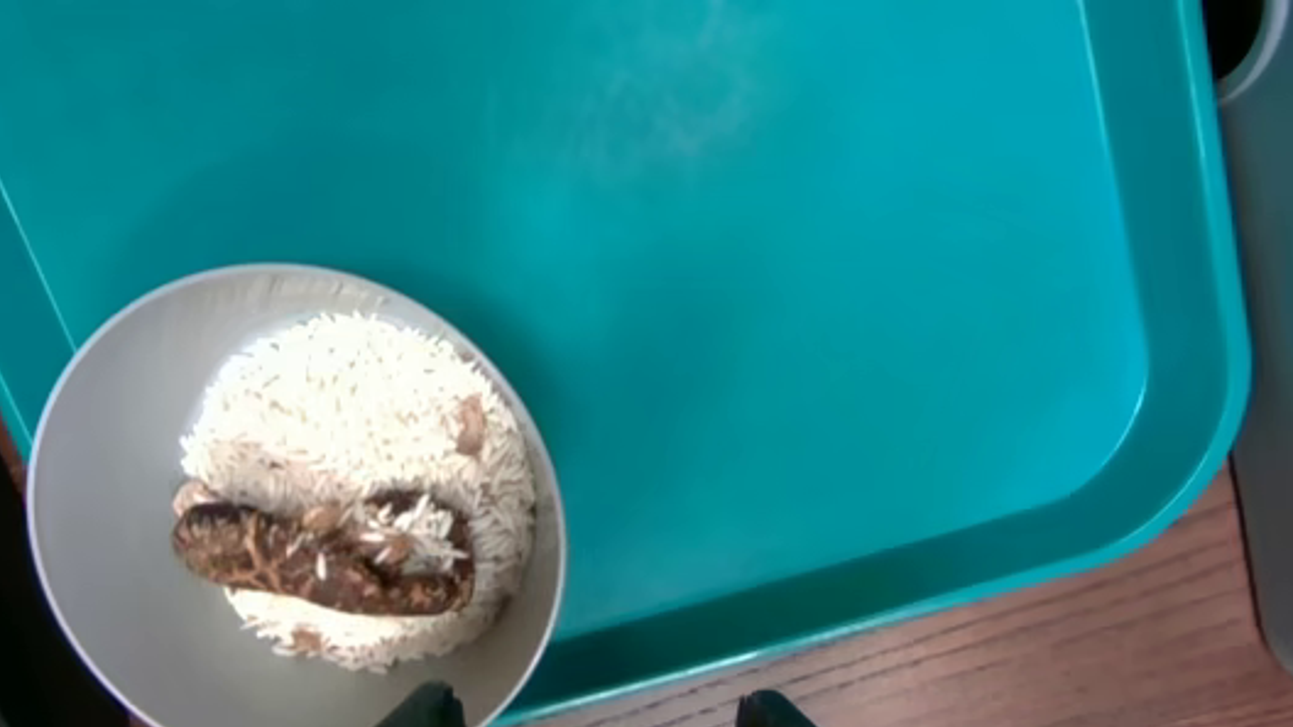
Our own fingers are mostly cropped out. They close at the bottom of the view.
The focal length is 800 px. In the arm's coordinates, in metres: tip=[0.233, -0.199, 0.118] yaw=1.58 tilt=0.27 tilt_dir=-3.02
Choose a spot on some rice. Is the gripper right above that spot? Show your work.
Rice: pixel (331, 419)
Where the gripper would land: (612, 485)
Offset right in the image ≈ -0.071 m
Offset up in the image ≈ 0.019 m
Image right, in the arm's axes = (cos(yaw), sin(yaw)) = (cos(1.58), sin(1.58)) = (-0.009, 1.000)
Image up, in the arm's axes = (-sin(yaw), cos(yaw)) = (-1.000, -0.009)
Move = offset right · image right + offset up · image up = -0.071 · (-0.009, 1.000) + 0.019 · (-1.000, -0.009) = (-0.018, -0.071) m
Goal = tip + move = (0.233, -0.199) + (-0.018, -0.071) = (0.215, -0.270) m
Length of the move = √((-0.018)² + (-0.071)²) = 0.073 m
Lined up (within 0.02 m)? 0.073 ≥ 0.02, so no
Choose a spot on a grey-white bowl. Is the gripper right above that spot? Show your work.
Grey-white bowl: pixel (270, 711)
Where the gripper would land: (612, 485)
Offset right in the image ≈ -0.086 m
Offset up in the image ≈ -0.055 m
Image right, in the arm's axes = (cos(yaw), sin(yaw)) = (cos(1.58), sin(1.58)) = (-0.009, 1.000)
Image up, in the arm's axes = (-sin(yaw), cos(yaw)) = (-1.000, -0.009)
Move = offset right · image right + offset up · image up = -0.086 · (-0.009, 1.000) + (-0.055) · (-1.000, -0.009) = (0.056, -0.086) m
Goal = tip + move = (0.233, -0.199) + (0.056, -0.086) = (0.289, -0.285) m
Length of the move = √(0.056² + (-0.086)²) = 0.103 m
Lined up (within 0.02 m)? 0.103 ≥ 0.02, so no
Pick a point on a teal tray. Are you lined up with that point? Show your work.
Teal tray: pixel (814, 233)
Where the gripper would land: (612, 485)
Offset right in the image ≈ 0.050 m
Offset up in the image ≈ 0.067 m
Image right, in the arm's axes = (cos(yaw), sin(yaw)) = (cos(1.58), sin(1.58)) = (-0.009, 1.000)
Image up, in the arm's axes = (-sin(yaw), cos(yaw)) = (-1.000, -0.009)
Move = offset right · image right + offset up · image up = 0.050 · (-0.009, 1.000) + 0.067 · (-1.000, -0.009) = (-0.067, 0.049) m
Goal = tip + move = (0.233, -0.199) + (-0.067, 0.049) = (0.166, -0.150) m
Length of the move = √((-0.067)² + 0.049²) = 0.083 m
Lined up (within 0.02 m)? 0.083 ≥ 0.02, so no
